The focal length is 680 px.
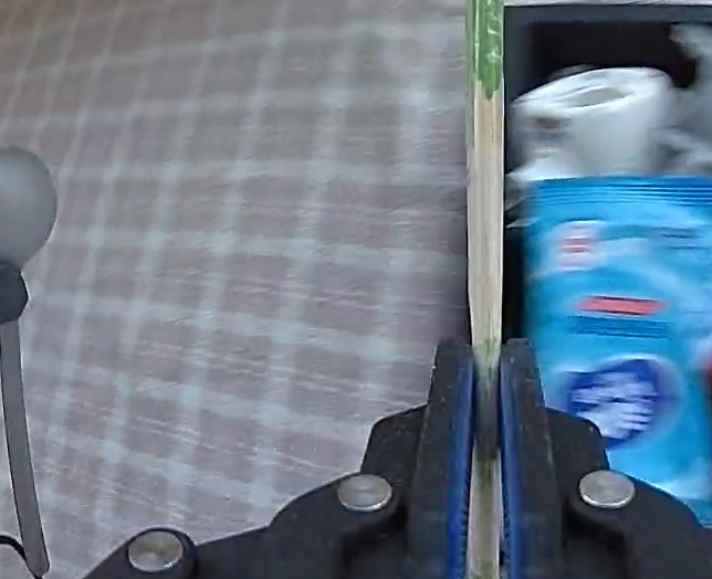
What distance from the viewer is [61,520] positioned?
1.160 ft

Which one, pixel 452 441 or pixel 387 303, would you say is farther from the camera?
pixel 387 303

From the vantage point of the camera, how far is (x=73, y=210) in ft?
1.329

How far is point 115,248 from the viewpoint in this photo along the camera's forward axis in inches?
15.02

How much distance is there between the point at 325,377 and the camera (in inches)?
12.10

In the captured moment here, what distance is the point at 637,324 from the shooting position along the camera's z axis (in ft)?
0.664

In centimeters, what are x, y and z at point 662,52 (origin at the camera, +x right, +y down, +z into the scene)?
(12.3, -9.4, 24.2)

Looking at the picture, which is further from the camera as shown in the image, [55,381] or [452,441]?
[55,381]

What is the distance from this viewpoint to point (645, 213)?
207mm

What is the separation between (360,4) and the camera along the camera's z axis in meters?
0.354

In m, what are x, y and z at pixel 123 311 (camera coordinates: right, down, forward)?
(-0.130, 0.015, 0.367)

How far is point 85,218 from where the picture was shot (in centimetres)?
39.9

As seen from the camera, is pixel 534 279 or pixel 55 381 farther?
pixel 55 381

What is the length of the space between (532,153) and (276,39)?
0.199 m

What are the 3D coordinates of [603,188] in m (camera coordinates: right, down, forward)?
(0.082, -0.033, 0.216)

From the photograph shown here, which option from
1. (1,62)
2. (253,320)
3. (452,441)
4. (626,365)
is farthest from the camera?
(1,62)

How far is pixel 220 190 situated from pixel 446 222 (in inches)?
5.11

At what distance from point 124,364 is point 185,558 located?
12.00 inches

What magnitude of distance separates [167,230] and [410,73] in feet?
0.516

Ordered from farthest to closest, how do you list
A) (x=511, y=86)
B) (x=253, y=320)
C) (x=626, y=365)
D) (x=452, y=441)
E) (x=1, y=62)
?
(x=1, y=62), (x=253, y=320), (x=511, y=86), (x=626, y=365), (x=452, y=441)

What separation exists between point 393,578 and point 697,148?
0.195m

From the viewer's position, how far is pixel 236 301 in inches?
13.28

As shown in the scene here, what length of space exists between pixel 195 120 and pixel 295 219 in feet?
0.330
